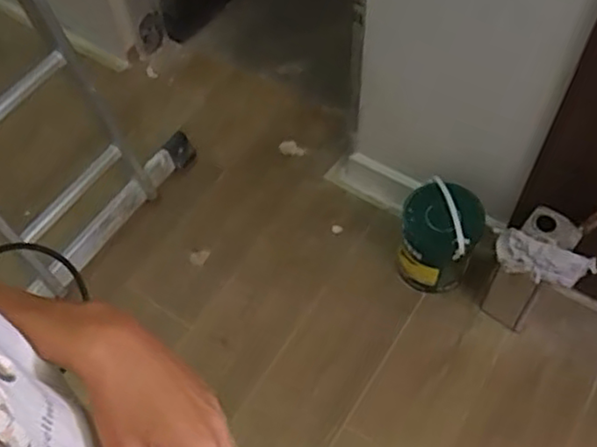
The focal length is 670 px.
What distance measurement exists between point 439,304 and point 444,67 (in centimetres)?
52.9

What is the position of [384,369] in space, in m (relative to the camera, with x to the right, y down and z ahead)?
(0.195, 0.330, 1.519)

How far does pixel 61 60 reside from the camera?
52.44 inches

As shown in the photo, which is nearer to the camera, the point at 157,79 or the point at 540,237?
the point at 540,237

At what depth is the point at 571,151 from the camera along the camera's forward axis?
4.659ft

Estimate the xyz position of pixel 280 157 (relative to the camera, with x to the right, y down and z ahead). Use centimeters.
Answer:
(-4.8, -17.6, 178.3)

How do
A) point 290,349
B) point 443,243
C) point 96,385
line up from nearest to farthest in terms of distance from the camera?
point 96,385, point 443,243, point 290,349

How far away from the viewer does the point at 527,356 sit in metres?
1.485

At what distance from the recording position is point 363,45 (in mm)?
1510

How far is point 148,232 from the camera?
66.60 inches

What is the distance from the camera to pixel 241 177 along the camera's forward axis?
5.786ft

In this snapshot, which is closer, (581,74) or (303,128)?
(581,74)

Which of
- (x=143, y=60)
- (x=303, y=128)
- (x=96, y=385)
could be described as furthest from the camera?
(x=143, y=60)

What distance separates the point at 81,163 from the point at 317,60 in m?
0.703

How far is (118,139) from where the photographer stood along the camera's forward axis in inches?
59.69

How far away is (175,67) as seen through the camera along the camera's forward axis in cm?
195.0

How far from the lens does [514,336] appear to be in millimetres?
1496

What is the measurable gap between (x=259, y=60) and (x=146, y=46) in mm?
341

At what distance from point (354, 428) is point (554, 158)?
73.5cm

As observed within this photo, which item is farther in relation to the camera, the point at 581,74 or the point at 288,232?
the point at 288,232

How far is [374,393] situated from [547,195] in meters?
0.597

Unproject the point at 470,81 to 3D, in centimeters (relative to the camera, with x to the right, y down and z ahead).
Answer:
(36.4, -30.1, 142.5)

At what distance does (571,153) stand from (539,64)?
0.232m
